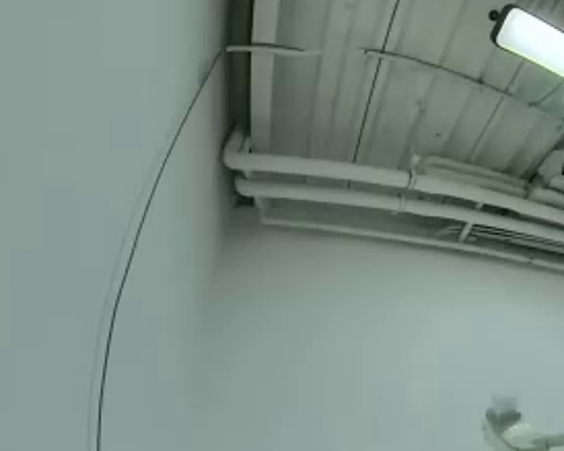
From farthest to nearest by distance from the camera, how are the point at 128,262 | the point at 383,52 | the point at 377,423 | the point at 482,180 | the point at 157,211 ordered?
the point at 482,180 > the point at 383,52 > the point at 377,423 > the point at 157,211 > the point at 128,262

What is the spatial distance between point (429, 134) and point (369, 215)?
0.645 m

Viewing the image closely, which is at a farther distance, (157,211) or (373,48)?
(373,48)

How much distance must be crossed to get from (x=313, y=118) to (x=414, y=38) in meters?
0.674

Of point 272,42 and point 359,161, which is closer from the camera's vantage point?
point 272,42

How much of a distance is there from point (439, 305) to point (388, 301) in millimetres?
319

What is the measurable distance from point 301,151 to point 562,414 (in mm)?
2252

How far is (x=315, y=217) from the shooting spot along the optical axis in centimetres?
196.9

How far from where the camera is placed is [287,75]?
1663 millimetres

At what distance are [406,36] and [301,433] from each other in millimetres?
1885

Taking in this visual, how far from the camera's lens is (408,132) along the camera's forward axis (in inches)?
69.37

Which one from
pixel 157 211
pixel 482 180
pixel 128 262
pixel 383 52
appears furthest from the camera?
pixel 482 180

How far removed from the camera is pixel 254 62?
1436 mm

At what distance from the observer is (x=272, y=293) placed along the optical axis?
163.8cm

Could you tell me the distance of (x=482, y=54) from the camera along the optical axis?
1.336m

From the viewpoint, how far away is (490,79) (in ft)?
4.612

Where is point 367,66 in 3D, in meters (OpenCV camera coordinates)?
(0.376, -0.820, 1.554)

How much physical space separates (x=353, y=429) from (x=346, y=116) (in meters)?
1.626

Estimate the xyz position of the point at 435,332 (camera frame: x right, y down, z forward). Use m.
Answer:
(0.801, 0.558, 1.455)

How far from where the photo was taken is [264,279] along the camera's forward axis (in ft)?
5.585

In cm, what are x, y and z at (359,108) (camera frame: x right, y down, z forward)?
(38.7, -65.9, 172.5)

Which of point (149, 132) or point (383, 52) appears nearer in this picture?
point (149, 132)

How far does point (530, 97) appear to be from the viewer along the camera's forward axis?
139.3 centimetres
